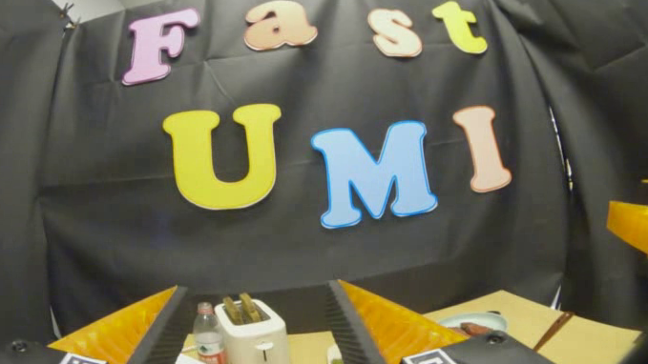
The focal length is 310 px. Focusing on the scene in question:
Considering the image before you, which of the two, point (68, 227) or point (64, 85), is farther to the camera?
point (64, 85)

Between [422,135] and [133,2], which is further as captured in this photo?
[133,2]

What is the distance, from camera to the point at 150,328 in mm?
97

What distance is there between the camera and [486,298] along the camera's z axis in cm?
87.1

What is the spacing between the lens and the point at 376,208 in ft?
2.874

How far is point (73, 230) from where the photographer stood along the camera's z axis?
75.0 centimetres

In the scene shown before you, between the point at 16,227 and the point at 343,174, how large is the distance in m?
1.077

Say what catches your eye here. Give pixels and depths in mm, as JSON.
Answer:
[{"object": "toaster", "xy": [255, 339], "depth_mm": 558}, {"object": "bottle", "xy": [210, 342], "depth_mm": 579}]

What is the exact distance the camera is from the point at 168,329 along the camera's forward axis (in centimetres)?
10.3

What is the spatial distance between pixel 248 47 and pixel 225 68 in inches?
4.74

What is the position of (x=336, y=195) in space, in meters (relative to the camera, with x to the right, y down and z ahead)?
(0.036, 0.045, 0.868)

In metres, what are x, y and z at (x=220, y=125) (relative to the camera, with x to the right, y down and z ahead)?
(-0.310, -0.195, 0.869)

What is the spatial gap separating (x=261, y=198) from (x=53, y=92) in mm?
1001

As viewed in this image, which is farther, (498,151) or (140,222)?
(498,151)

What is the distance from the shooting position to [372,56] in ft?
3.115

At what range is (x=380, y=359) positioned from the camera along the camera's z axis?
0.275 ft

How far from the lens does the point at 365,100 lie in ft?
3.036

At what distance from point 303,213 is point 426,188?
380 mm
